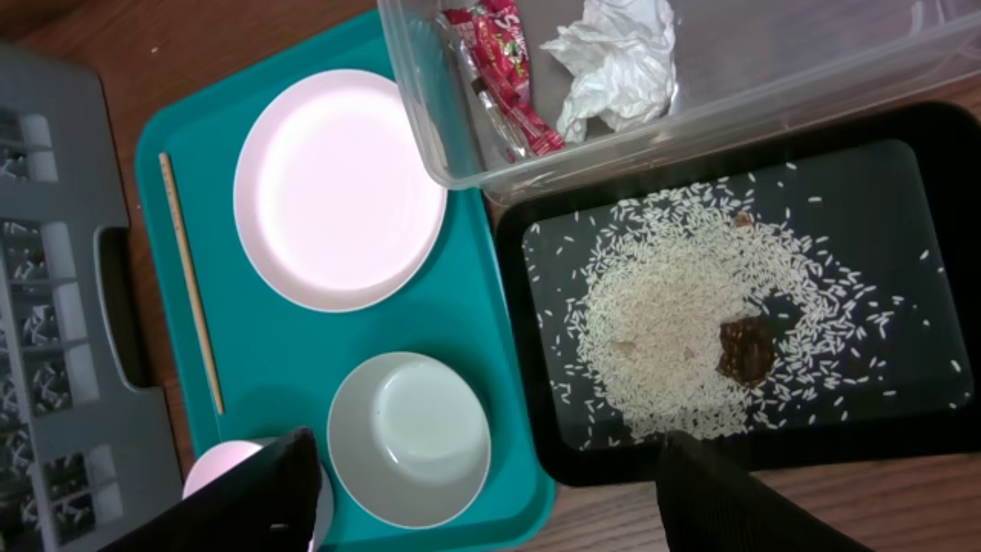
the tissue seen at (615, 46) in-plane TCP correction: 0.076 metres right, 0.072 metres up
left-right and up-down from the gripper's centerline to the black tray seen at (935, 129): 0.252 metres right, 0.030 metres up
the teal tray seen at (292, 350) sideways distance from gripper: 0.165 metres left
distance, fingertips to the red wrapper seen at (485, 23): 0.328 metres
the black tray seen at (935, 129) forward offset from the jaw tips along the tool axis: 0.217 metres
remaining stroke from the gripper tips to the teal tray seen at (292, 350): 0.279 metres
the tissue seen at (615, 46) along-axis distance ahead of gripper: 0.256 metres
